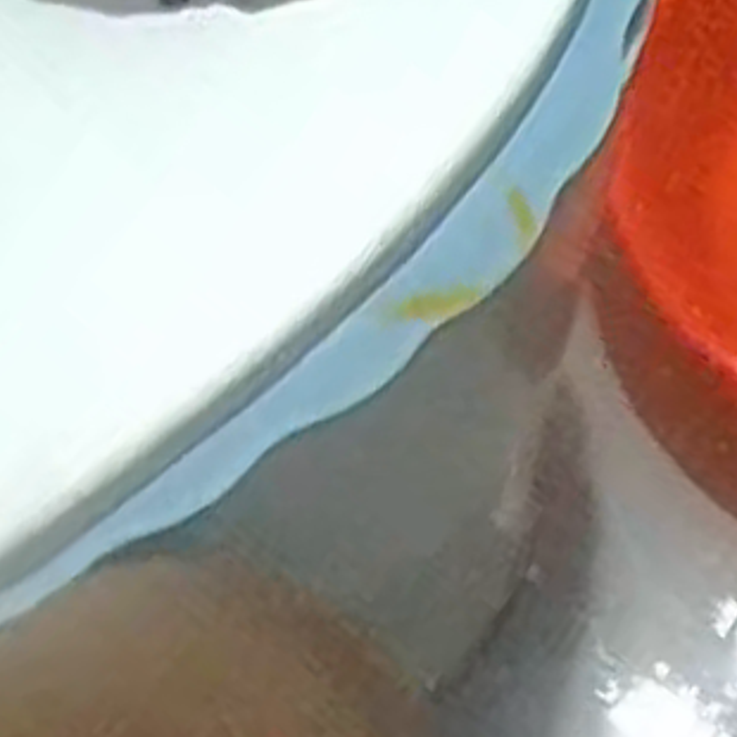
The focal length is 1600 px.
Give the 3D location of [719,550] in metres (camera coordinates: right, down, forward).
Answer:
(0.185, 0.095, 0.846)

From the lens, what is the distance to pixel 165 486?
408 millimetres

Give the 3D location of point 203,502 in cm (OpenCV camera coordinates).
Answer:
(-4.2, 3.4, 41.1)

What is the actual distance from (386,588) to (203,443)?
0.943 feet

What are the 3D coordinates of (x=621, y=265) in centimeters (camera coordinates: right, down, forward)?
(12.7, -5.2, 79.3)

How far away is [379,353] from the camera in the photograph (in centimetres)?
42.1

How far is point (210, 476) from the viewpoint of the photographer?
41.0 centimetres

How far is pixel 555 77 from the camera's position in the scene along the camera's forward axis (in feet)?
1.456

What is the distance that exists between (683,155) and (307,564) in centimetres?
33.4

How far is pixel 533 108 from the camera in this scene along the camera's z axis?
438 millimetres

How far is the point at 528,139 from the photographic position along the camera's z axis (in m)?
0.436

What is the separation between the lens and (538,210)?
0.438m

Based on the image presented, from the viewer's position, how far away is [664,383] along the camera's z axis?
2.681 ft

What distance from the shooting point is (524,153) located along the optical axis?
1.429 ft

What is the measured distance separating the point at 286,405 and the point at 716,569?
47.7cm
